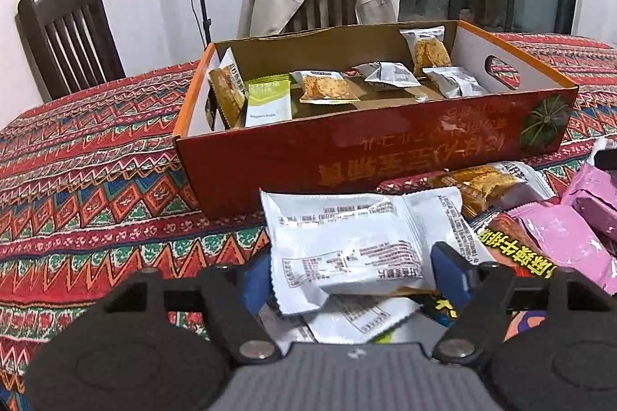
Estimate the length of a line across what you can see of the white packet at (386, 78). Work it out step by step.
Real size ≈ 3.1 cm
Opposite edges: (386, 62), (386, 90)
Apparent size = 90 − 62 = 28 px
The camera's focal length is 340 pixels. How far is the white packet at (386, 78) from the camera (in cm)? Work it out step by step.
Depth = focal length × real size ÷ apparent size = 340 × 3.1 ÷ 28 = 37.6 cm
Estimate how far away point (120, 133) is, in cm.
32.9
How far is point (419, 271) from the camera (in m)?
0.140
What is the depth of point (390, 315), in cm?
13.3
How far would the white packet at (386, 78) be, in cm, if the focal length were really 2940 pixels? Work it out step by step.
Depth = focal length × real size ÷ apparent size = 2940 × 3.1 ÷ 28 = 325.5 cm
